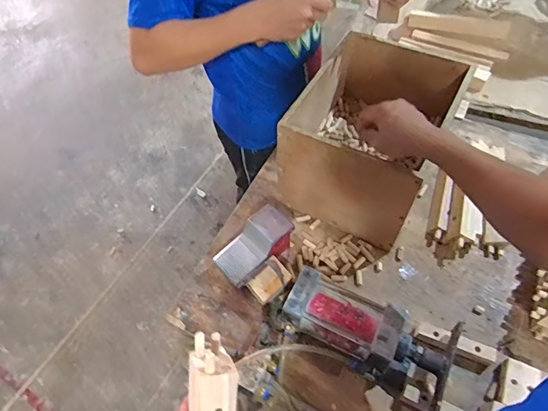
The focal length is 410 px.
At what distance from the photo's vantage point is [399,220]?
29.44 inches

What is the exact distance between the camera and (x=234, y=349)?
2.403 feet

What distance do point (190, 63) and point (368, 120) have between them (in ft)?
1.102

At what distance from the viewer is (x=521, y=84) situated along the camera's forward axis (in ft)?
3.520

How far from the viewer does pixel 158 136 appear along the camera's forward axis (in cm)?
218.1

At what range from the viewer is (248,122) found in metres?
1.004

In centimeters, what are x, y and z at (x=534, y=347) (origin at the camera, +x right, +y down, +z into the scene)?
(44.9, 24.5, 74.5)

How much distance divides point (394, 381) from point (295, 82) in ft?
2.106

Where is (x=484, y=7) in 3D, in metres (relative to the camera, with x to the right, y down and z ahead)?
(0.641, -0.608, 1.309)

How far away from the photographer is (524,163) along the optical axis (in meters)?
0.985

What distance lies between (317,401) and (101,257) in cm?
137.6

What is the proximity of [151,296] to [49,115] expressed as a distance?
1.356 metres

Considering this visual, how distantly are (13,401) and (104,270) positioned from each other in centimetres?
57.4

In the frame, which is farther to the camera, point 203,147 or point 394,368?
point 203,147

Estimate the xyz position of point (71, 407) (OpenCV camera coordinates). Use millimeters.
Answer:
(-726, 725, 1417)

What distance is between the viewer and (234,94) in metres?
0.952

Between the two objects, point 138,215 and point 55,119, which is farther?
point 55,119

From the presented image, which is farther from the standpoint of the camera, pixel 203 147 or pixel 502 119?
pixel 203 147

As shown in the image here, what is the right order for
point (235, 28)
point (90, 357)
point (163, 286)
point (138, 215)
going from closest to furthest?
point (235, 28), point (90, 357), point (163, 286), point (138, 215)

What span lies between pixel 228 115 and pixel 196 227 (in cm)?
93.6

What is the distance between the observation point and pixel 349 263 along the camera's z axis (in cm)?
83.0

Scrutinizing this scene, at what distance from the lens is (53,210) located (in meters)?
1.913

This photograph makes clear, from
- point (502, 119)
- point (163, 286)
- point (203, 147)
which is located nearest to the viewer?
point (502, 119)
